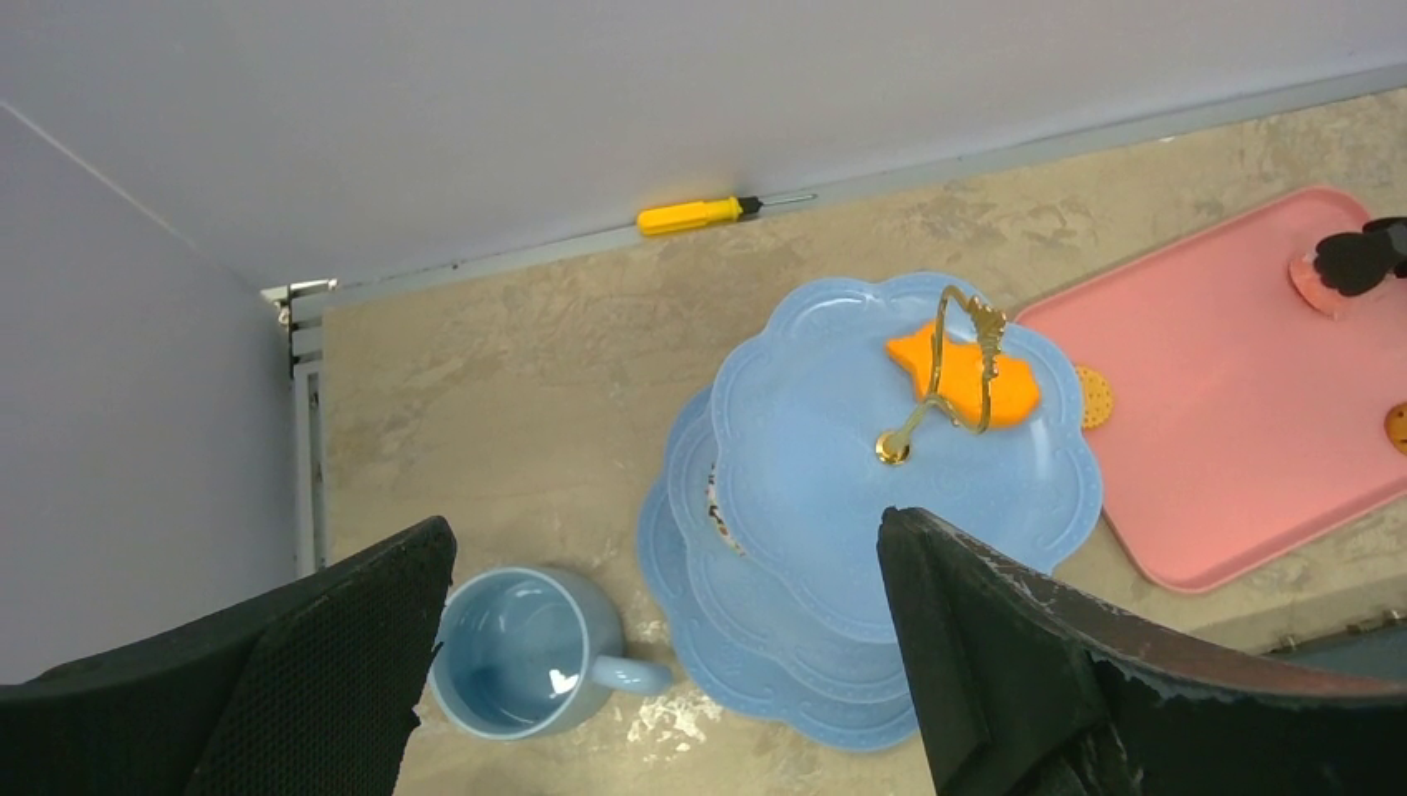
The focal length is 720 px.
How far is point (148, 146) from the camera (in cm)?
42.2
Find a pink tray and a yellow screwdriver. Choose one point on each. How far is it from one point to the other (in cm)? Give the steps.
Pink tray: at (1248, 456), depth ≈ 48.8 cm
Yellow screwdriver: at (696, 214), depth ≈ 57.4 cm
Gap in the image plane ≈ 42.9 cm
Depth gap = 57.4 − 48.8 = 8.6 cm
Straight-line distance = √(gap in the image plane² + depth gap²) = √(42.9² + 8.6²) = 43.8 cm
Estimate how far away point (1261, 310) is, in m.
0.521
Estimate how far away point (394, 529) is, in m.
0.499
